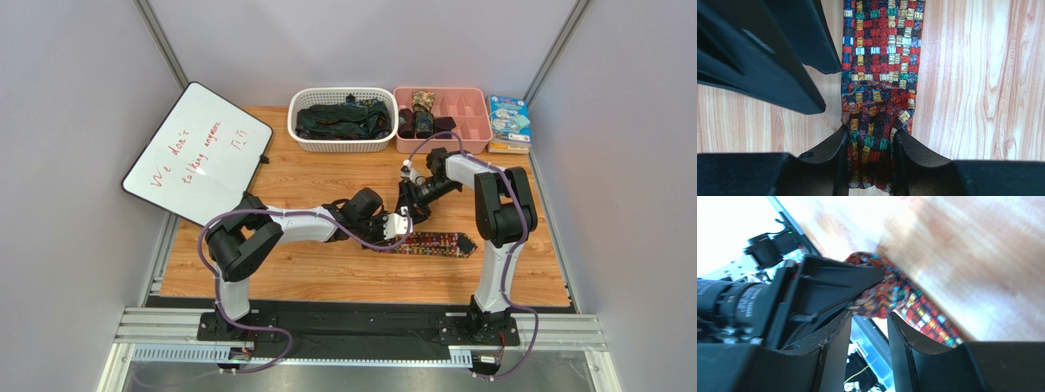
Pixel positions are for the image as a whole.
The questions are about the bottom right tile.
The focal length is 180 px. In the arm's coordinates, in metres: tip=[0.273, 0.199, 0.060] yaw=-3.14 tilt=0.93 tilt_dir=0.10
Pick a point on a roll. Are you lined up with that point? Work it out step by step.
Roll: at (872, 303)
Going straight down, the gripper lands at: (909, 286)
Error right in the picture ≈ -0.011 m
Error up in the picture ≈ -0.010 m
Picture right, in the arm's axes = (cos(yaw), sin(yaw)) = (cos(-3.14), sin(-3.14)) = (-1.000, -0.002)
Picture up, in the arm's axes = (-sin(yaw), cos(yaw)) = (0.002, -1.000)
Move = error right × picture right + error up × picture up = -0.011 × (-1.000, -0.002) + (-0.010) × (0.002, -1.000) = (0.011, 0.010) m
Target = tip + move = (0.273, 0.199) + (0.011, 0.010) = (0.284, 0.209) m
Length of the move = √(0.011² + 0.010²) = 0.015 m
Lined up (within 0.02 m)? 0.015 < 0.02, so yes
